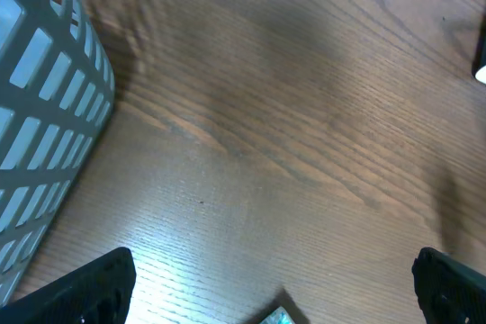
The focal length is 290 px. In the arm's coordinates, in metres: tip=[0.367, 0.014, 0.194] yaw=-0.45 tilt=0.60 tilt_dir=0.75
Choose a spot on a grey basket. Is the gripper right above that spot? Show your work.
Grey basket: at (48, 81)
Going straight down, the gripper lands at: (221, 214)
Offset right in the picture ≈ -0.092 m
Offset up in the picture ≈ 0.074 m
Picture right, in the arm's axes = (cos(yaw), sin(yaw)) = (cos(-0.45), sin(-0.45)) = (0.900, -0.435)
Picture up, in the arm's axes = (-sin(yaw), cos(yaw)) = (0.435, 0.900)
Move = offset right · picture right + offset up · picture up = -0.092 · (0.900, -0.435) + 0.074 · (0.435, 0.900) = (-0.051, 0.107) m
Target = tip + move = (0.367, 0.014) + (-0.051, 0.107) = (0.316, 0.121) m
Length of the move = √((-0.051)² + 0.107²) = 0.119 m
Lined up (within 0.02 m)? 0.119 ≥ 0.02, so no
